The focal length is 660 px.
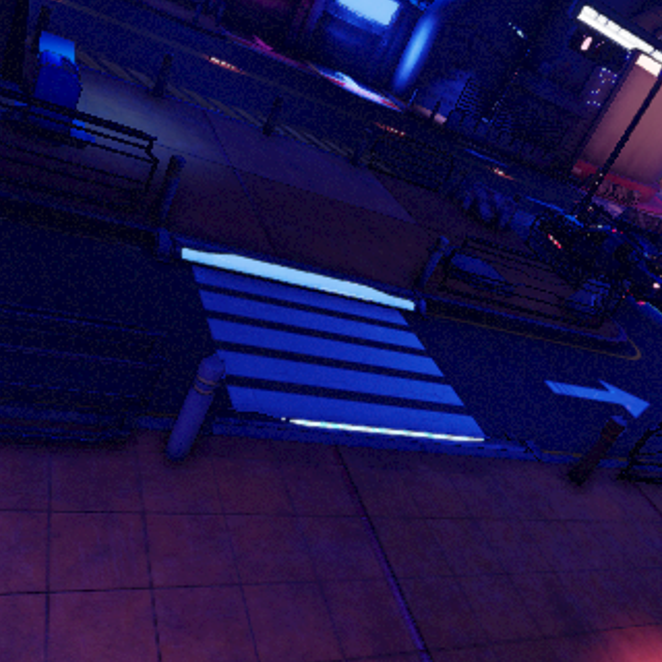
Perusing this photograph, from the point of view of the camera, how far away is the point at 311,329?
388 inches

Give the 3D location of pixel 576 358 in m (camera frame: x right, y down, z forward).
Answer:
(5.17, 0.55, 13.55)

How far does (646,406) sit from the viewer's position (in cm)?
1296

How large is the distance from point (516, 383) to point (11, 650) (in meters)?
8.68

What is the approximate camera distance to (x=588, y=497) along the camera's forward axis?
28.6 feet

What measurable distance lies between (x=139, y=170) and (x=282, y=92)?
14105 millimetres

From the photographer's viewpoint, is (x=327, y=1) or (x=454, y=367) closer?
(x=454, y=367)

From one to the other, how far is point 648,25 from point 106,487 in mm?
39896

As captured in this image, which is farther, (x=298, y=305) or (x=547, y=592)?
(x=298, y=305)

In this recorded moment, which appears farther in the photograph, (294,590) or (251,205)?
(251,205)

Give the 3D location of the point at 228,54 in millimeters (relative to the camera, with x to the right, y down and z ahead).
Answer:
(-3973, -11031, 26003)

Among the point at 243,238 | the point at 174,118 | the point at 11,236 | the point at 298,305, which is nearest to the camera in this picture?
the point at 11,236

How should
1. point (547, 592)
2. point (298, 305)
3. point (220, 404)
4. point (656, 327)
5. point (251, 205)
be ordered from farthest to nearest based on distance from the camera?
point (656, 327), point (251, 205), point (298, 305), point (220, 404), point (547, 592)

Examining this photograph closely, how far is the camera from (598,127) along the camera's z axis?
130ft

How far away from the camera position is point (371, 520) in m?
6.66

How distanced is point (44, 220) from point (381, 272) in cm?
584

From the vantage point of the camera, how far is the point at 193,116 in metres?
15.9

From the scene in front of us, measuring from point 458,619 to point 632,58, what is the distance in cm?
3910

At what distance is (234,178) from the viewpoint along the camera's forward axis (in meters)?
13.4

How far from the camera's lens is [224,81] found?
21.5 metres

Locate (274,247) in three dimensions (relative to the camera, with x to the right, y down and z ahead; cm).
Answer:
(-93, -147, 1133)

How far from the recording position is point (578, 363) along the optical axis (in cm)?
1340

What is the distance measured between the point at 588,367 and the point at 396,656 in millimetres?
9538
